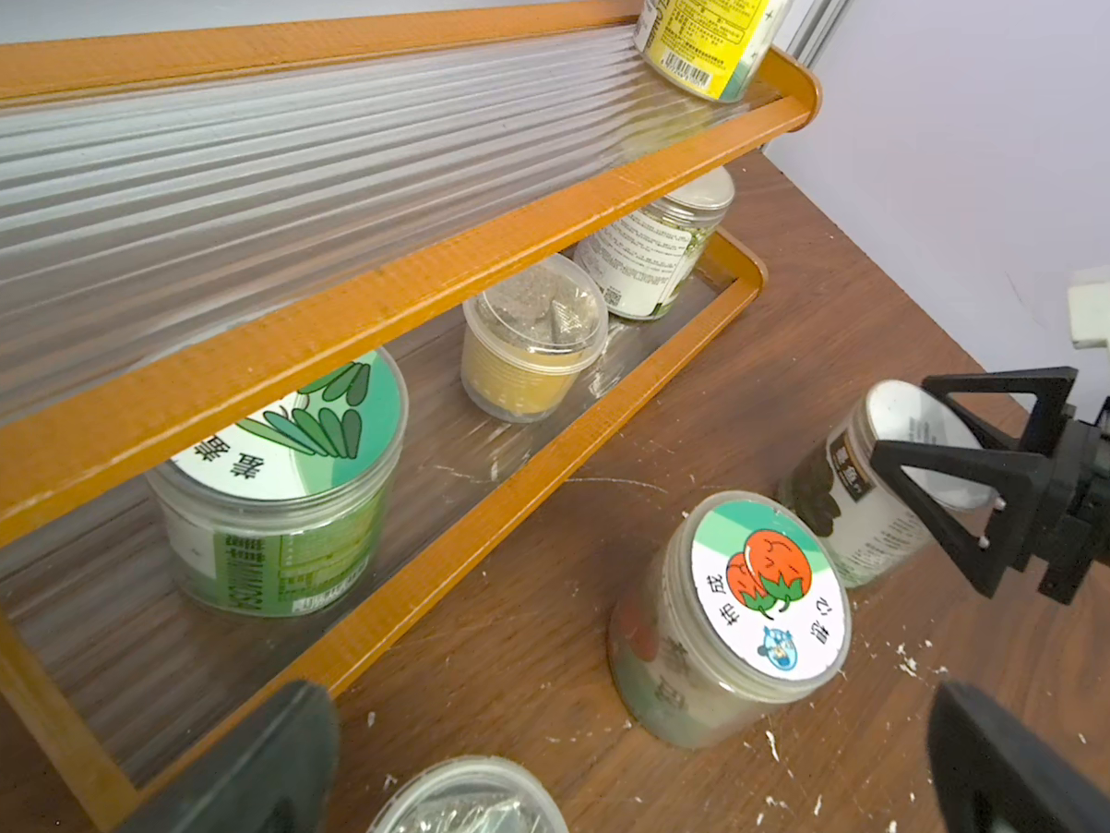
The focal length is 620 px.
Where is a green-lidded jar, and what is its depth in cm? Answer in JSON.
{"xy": [273, 499], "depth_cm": 19.9}
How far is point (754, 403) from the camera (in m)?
0.464
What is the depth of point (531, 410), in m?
0.350
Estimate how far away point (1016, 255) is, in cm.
66.0
